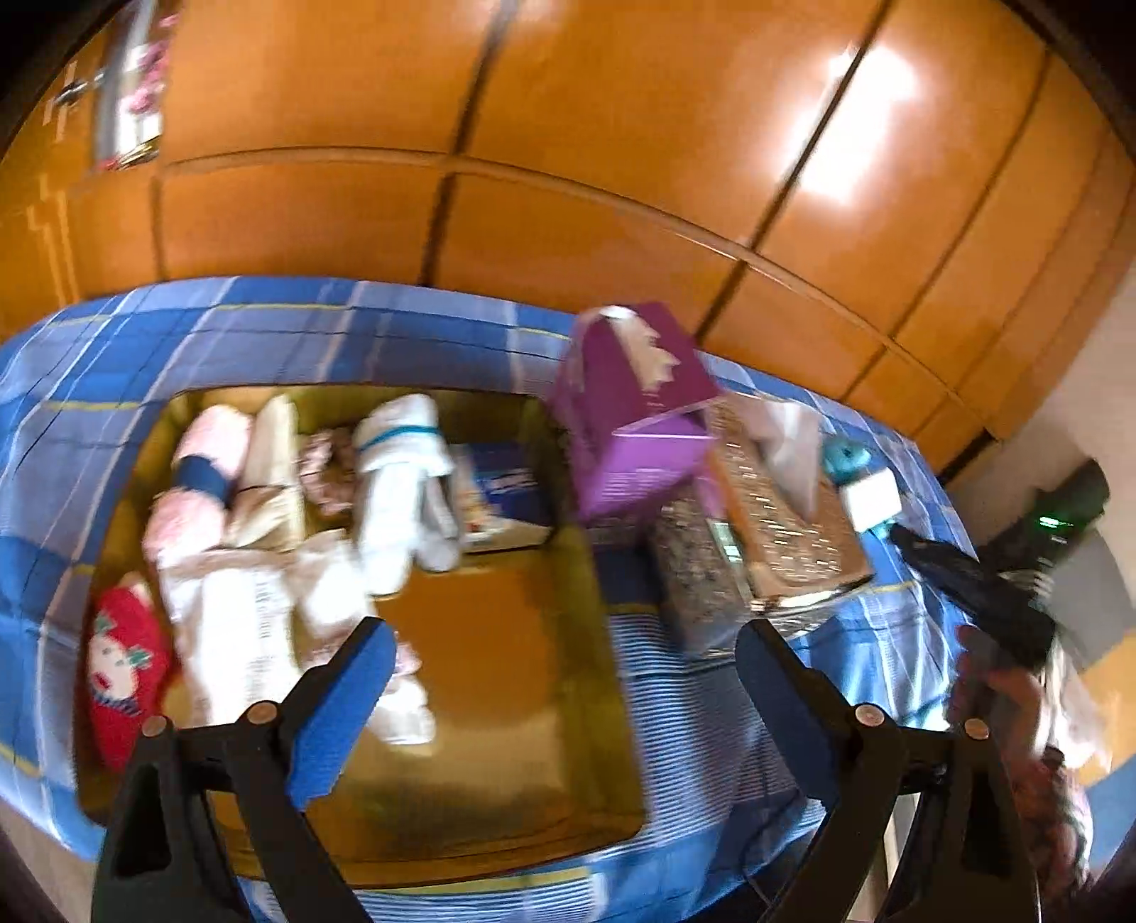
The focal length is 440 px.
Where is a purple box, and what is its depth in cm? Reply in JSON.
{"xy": [632, 385], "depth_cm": 21.5}
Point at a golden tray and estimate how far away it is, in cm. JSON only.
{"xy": [526, 774], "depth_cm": 20.0}
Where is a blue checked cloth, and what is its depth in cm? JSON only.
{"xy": [293, 334], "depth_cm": 34.2}
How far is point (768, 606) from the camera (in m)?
0.207
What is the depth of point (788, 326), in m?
0.587
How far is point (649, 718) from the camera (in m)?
0.234
